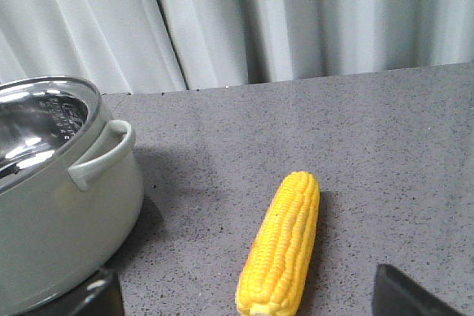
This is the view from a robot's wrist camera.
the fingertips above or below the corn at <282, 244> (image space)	Below.
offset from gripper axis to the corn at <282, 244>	Right by 3.1 cm, down by 8.1 cm.
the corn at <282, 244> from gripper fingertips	19.6 cm.
